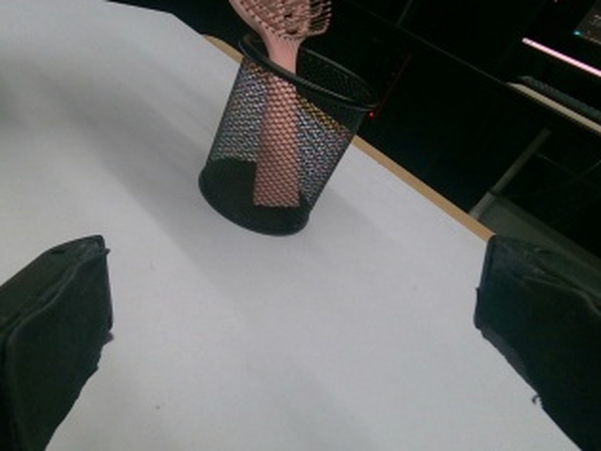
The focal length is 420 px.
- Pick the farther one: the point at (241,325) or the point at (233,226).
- The point at (233,226).
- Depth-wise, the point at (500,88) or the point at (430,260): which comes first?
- The point at (430,260).
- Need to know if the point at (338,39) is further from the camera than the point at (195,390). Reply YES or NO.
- YES.
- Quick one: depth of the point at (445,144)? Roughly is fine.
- ~166cm.
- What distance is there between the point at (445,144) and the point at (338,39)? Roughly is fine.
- ~57cm.
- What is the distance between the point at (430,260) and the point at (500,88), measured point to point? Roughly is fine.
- ~86cm.
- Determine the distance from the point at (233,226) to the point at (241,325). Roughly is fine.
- ~8cm.
